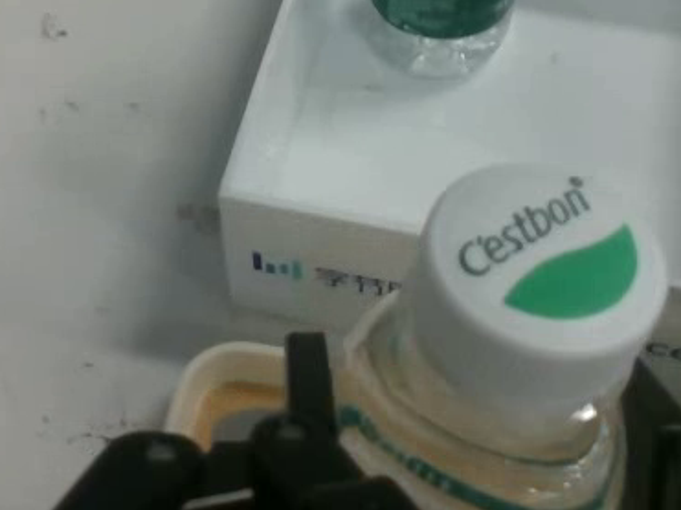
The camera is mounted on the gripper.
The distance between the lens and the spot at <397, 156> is 458 mm.
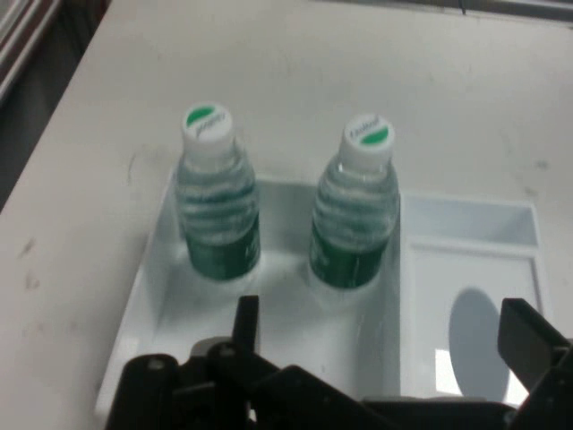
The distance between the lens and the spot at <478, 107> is 603 mm.
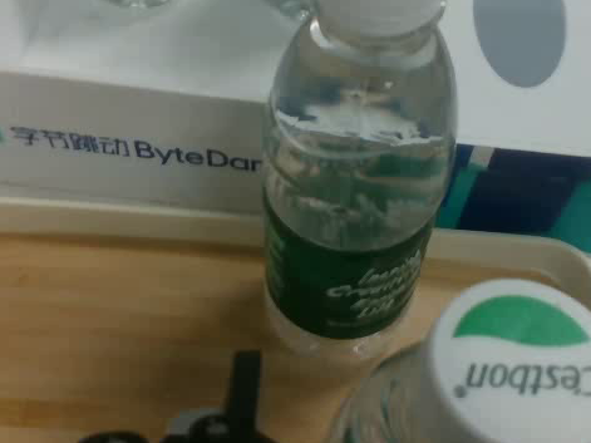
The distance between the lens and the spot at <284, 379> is 318 mm.
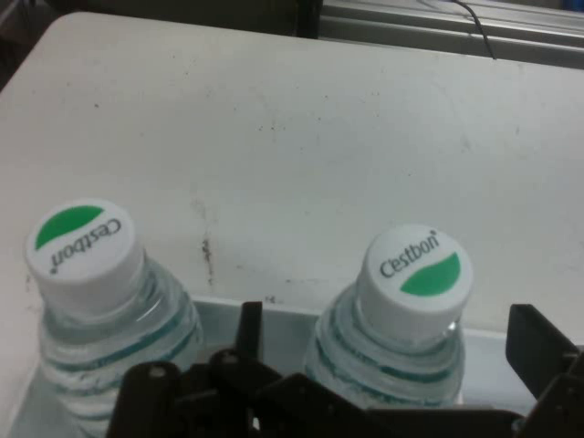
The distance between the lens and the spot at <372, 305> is 164 mm.
